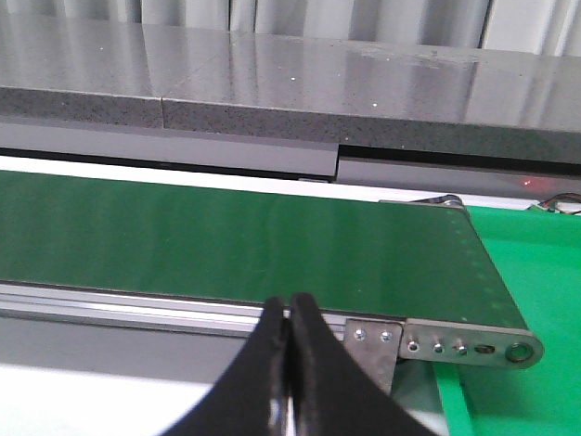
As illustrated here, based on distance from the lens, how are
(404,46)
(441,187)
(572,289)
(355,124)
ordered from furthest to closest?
(404,46) > (441,187) > (355,124) > (572,289)

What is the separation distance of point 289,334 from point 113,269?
23.7 cm

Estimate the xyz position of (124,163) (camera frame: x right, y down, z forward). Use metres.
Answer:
(-0.222, -0.073, 0.610)

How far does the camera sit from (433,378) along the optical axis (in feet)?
0.993

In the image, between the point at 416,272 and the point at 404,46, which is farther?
the point at 404,46

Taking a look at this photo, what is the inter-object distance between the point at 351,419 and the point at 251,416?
0.014m

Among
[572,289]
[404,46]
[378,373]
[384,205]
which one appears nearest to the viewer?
[378,373]

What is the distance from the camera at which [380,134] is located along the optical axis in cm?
55.4

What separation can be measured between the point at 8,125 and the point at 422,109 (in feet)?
1.747

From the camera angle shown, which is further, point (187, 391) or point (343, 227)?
point (343, 227)

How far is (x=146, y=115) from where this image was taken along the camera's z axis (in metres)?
0.560

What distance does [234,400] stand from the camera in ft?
0.233

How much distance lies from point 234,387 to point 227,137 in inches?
20.74

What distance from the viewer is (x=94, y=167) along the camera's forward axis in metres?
0.589

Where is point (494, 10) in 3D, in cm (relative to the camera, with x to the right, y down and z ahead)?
(46.7, -47.6, 105.2)

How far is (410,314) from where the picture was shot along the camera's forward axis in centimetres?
27.9

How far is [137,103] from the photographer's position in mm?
553

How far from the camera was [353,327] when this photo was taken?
27.9 centimetres

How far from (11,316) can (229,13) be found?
3.136 feet

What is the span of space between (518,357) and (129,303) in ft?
0.776

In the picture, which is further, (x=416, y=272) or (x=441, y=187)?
(x=441, y=187)

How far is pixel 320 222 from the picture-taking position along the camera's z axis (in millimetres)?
371

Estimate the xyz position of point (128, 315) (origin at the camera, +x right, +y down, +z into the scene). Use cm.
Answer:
(-10.1, 6.1, 28.6)
